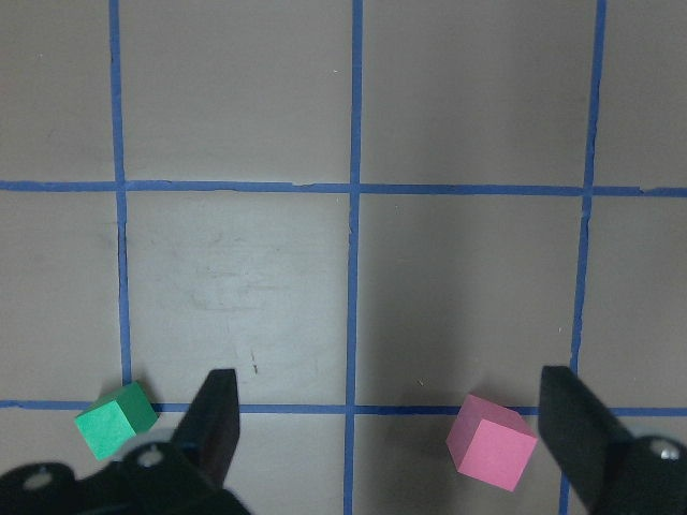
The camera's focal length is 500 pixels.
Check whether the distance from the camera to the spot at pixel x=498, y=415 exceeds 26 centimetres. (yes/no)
Yes.
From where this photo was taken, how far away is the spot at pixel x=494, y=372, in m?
Around 0.535 metres.
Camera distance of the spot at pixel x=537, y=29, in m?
Around 0.491 metres.
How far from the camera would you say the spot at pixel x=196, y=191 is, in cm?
Around 50.9 centimetres.
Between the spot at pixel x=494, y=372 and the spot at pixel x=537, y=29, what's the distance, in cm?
Around 35.1 centimetres.
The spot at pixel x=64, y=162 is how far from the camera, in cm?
Around 50.4 centimetres.
